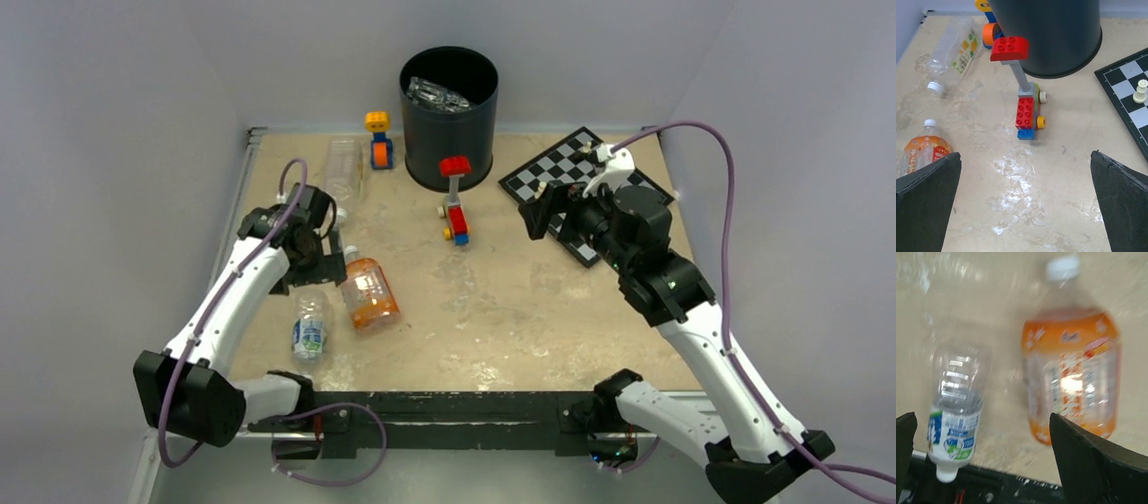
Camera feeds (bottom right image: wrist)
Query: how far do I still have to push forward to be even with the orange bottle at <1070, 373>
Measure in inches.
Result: 2.7 inches
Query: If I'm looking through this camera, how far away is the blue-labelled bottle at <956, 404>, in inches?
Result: 9.9 inches
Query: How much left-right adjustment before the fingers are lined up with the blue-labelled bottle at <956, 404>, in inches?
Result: 1.4 inches left
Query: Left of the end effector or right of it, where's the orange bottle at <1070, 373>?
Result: Right
